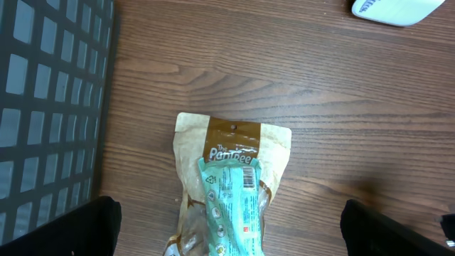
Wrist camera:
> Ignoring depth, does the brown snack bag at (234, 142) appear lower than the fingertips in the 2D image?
No.
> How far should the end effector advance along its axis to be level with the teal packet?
That'd be 127 mm.
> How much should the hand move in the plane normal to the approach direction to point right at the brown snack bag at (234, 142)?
Move the gripper 9 mm right and 72 mm down.
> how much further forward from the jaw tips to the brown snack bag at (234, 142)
Around 184 mm forward.
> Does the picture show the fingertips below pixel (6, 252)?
No.
